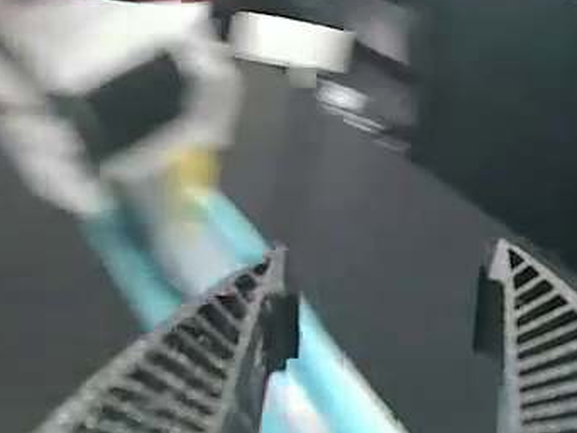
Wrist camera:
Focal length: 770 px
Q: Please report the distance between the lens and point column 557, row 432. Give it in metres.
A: 0.09 metres
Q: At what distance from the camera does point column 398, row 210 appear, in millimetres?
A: 574 millimetres
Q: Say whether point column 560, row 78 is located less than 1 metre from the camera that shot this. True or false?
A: True
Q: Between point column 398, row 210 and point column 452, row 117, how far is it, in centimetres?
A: 34 centimetres
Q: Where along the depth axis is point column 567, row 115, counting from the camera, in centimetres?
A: 73 centimetres
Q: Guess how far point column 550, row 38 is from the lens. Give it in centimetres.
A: 71 centimetres
